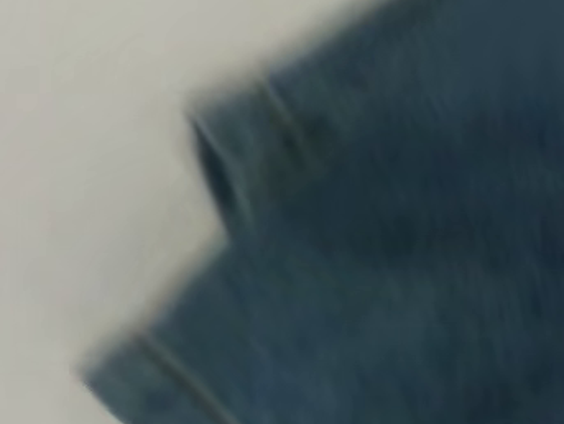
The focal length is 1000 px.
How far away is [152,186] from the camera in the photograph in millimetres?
247

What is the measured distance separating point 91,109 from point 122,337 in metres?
0.056

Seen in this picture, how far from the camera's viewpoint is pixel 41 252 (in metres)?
0.249

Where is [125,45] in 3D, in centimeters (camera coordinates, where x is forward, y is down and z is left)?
(25.4, -4.0, 3.8)

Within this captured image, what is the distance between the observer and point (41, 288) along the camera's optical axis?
0.248 metres

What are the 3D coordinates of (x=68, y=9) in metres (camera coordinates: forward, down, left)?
(0.259, -0.049, 0.052)

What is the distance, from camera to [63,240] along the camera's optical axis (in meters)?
0.249

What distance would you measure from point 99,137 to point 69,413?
0.067 m

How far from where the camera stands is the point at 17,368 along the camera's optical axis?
24.5 centimetres

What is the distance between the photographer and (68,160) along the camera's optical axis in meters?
0.252

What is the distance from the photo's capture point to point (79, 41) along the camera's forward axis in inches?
10.10

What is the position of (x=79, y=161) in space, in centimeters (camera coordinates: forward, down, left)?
(25.1, -1.2, 4.9)

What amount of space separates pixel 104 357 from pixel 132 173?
0.147 ft

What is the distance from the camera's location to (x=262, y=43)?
0.248 metres

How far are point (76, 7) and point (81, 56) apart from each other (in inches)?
0.49

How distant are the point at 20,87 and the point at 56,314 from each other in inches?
2.23

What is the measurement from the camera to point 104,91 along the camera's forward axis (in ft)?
0.831
